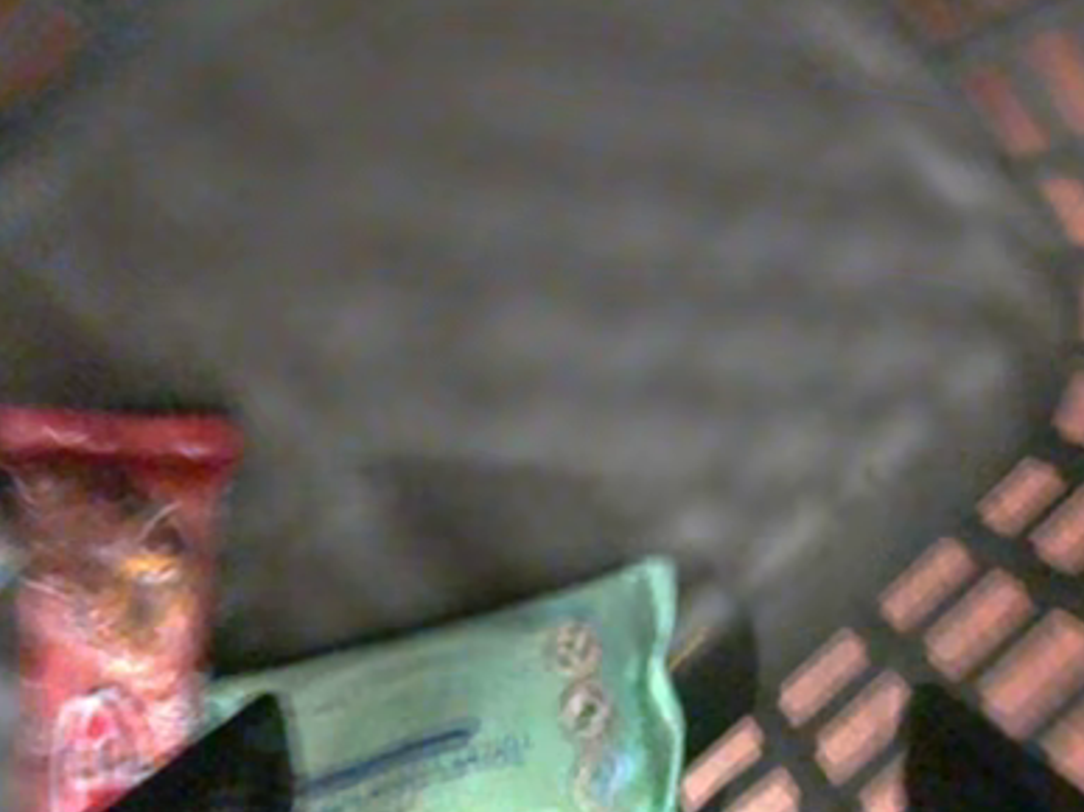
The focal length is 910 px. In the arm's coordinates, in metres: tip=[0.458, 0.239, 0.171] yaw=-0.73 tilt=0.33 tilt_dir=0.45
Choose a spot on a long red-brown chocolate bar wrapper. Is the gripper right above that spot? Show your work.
Long red-brown chocolate bar wrapper: at (119, 474)
Spot straight below the gripper: (528, 454)
Error right in the image ≈ -0.098 m
Error up in the image ≈ -0.001 m
Image right, in the arm's axes = (cos(yaw), sin(yaw)) = (cos(-0.73), sin(-0.73)) = (0.745, -0.667)
Image up, in the arm's axes = (-sin(yaw), cos(yaw)) = (0.667, 0.745)
Move = error right × image right + error up × image up = -0.098 × (0.745, -0.667) + (-0.001) × (0.667, 0.745) = (-0.074, 0.065) m
Target = tip + move = (0.458, 0.239) + (-0.074, 0.065) = (0.384, 0.304) m
Distance to move = √((-0.074)² + 0.065²) = 0.098 m
Lined up (within 0.02 m)? 0.098 ≥ 0.02, so no
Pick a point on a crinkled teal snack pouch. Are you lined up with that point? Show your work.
Crinkled teal snack pouch: at (485, 732)
Spot straight below the gripper: (528, 454)
Error right in the image ≈ -0.011 m
Error up in the image ≈ -0.067 m
Image right, in the arm's axes = (cos(yaw), sin(yaw)) = (cos(-0.73), sin(-0.73)) = (0.745, -0.667)
Image up, in the arm's axes = (-sin(yaw), cos(yaw)) = (0.667, 0.745)
Move = error right × image right + error up × image up = -0.011 × (0.745, -0.667) + (-0.067) × (0.667, 0.745) = (-0.053, -0.043) m
Target = tip + move = (0.458, 0.239) + (-0.053, -0.043) = (0.405, 0.196) m
Distance to move = √((-0.053)² + (-0.043)²) = 0.068 m
Lined up (within 0.02 m)? 0.068 ≥ 0.02, so no
